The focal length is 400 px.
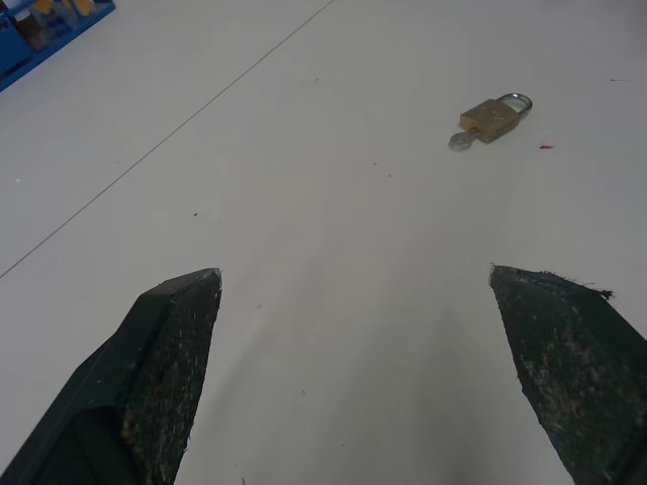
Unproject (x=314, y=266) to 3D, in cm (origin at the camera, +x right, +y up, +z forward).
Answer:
(-0.4, -1.0, 18.9)

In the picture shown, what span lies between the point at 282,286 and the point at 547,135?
0.163m

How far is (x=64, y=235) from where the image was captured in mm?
238

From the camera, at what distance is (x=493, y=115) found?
218 millimetres

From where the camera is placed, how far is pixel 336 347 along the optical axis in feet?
0.533

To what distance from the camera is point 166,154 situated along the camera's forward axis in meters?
0.270

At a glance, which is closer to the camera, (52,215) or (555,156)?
(555,156)

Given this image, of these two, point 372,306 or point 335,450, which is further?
point 372,306

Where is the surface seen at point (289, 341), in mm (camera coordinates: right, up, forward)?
(-14, -41, 168)

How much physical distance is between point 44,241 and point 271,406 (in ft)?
0.604

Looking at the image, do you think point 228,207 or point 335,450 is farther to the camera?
point 228,207

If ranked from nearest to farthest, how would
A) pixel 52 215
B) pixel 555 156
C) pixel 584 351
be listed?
pixel 584 351, pixel 555 156, pixel 52 215

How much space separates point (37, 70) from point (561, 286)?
1.702 feet

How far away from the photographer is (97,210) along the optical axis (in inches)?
9.71

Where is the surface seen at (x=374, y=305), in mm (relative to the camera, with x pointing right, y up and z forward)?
(22, -26, 170)

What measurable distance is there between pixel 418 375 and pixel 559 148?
0.148 meters

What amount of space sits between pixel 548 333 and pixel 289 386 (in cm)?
10.4

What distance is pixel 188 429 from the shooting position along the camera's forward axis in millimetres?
78

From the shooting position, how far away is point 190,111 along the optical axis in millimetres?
297

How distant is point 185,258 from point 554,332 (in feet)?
0.574

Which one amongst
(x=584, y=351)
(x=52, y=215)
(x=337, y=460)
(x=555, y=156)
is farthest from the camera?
(x=52, y=215)

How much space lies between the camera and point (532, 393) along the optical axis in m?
0.084

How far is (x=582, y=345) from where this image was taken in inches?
2.63
